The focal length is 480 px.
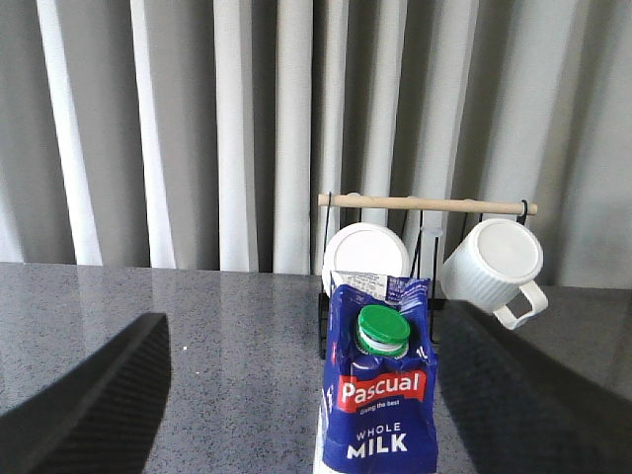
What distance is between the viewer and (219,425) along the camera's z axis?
454mm

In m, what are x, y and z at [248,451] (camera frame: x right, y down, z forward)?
(-0.060, 0.207, 0.427)

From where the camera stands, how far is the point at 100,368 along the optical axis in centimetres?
8.2

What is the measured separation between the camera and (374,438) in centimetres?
27.4

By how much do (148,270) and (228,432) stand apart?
36.3cm

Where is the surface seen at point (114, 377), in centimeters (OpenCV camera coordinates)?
(-3.3, 2.7, 8.0)

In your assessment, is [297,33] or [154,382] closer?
[154,382]

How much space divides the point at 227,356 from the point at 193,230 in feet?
0.820

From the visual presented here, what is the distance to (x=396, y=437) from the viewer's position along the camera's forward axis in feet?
0.910

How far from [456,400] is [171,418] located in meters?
0.426

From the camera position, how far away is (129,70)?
0.692 metres

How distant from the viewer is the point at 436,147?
2.061ft

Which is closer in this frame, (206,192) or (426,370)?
(426,370)

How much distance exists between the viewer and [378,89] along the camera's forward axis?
0.601m

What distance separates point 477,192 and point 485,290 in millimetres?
250

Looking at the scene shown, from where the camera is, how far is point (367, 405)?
0.874 feet

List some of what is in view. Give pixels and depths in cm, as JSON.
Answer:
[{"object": "milk", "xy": [379, 394], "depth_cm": 26.9}]

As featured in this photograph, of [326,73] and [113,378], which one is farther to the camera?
[326,73]
